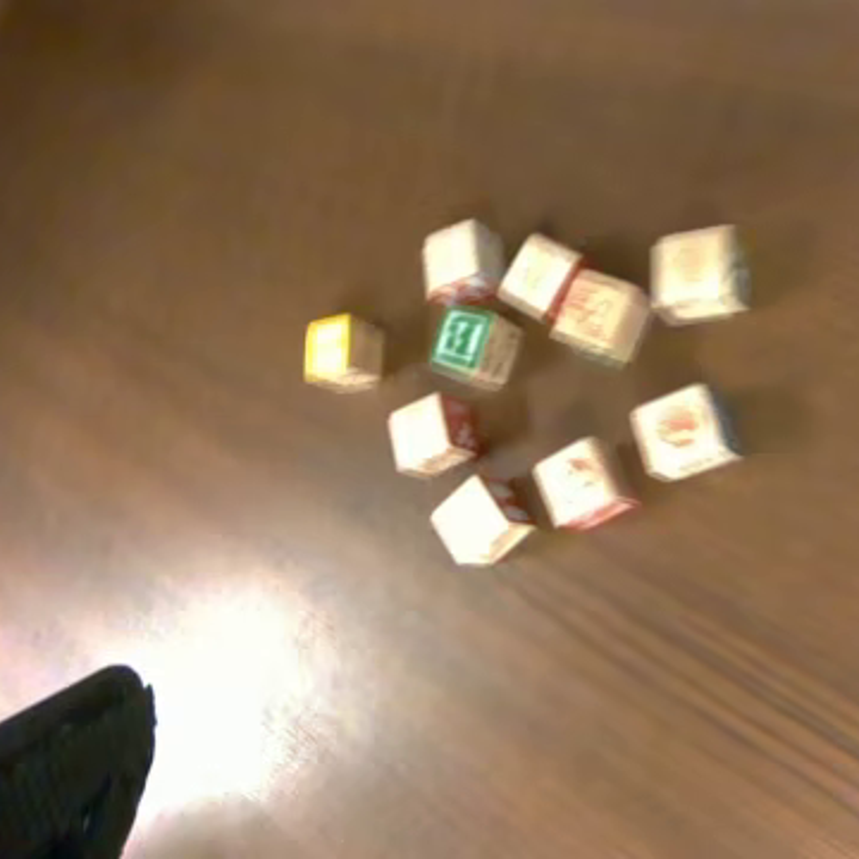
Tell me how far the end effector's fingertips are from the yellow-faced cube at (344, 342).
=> 13.6 in
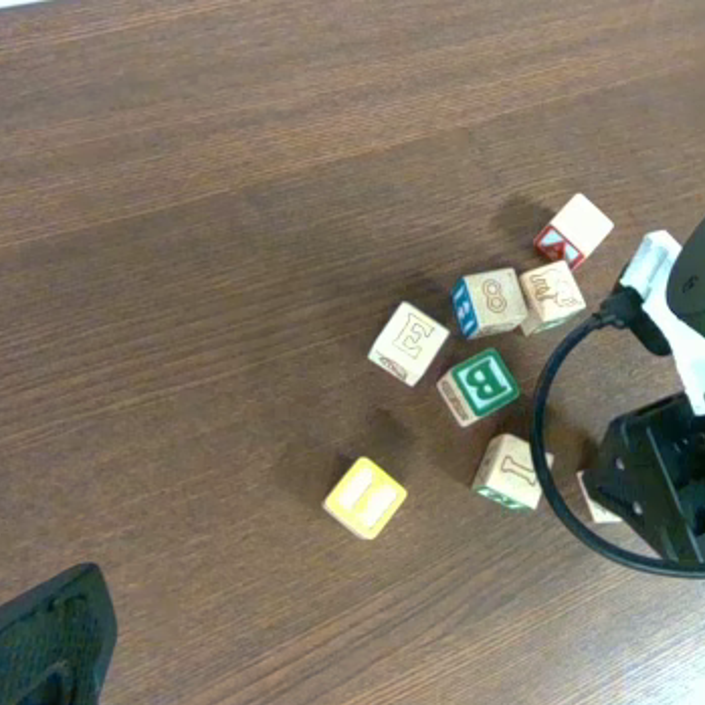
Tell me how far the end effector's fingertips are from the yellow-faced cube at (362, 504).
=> 9.1 in
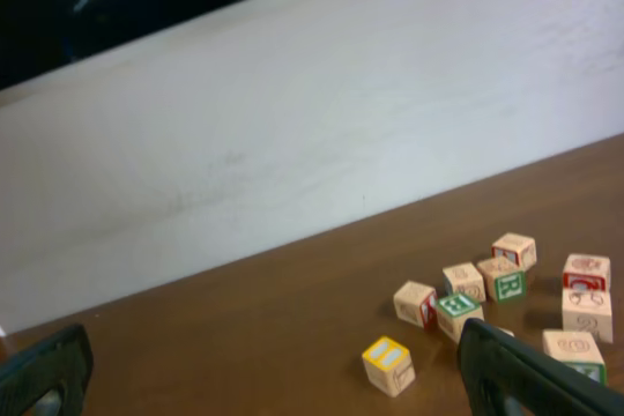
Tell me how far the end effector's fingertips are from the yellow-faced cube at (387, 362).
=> 10.0 in
